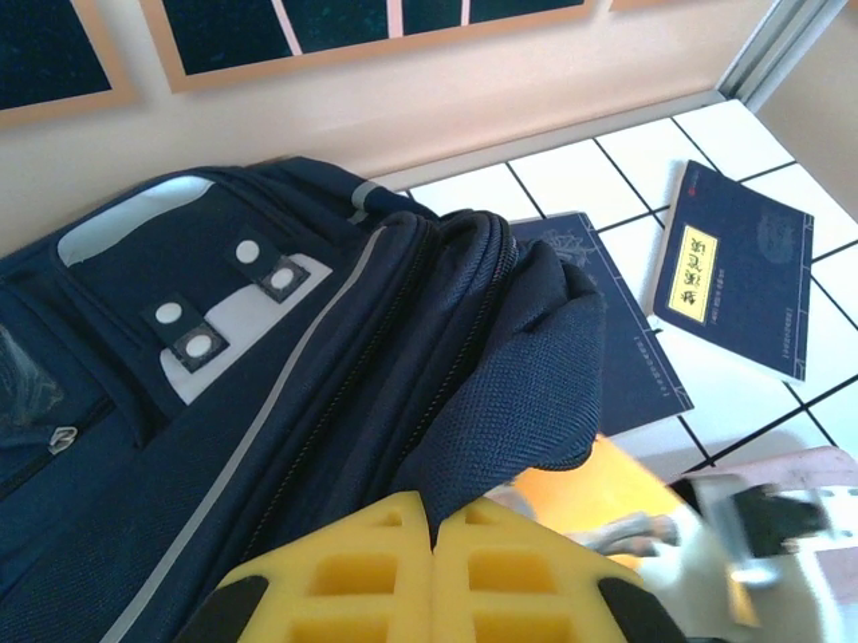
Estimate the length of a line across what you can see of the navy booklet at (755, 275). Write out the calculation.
Actual span ≈ 13.3 cm
Edges: (664, 234), (808, 299)
Span in pixels = √((808 - 664)² + (299 - 234)²) = 158 px
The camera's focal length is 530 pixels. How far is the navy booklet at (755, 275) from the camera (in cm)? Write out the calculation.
Depth = focal length × actual span / span in pixels = 530 × 13.3 / 158 = 44.6 cm
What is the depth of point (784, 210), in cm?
49.0
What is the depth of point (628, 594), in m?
0.06
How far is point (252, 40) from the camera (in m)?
0.32
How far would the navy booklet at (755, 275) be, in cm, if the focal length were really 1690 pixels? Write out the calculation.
Depth = focal length × actual span / span in pixels = 1690 × 13.3 / 158 = 142.3 cm
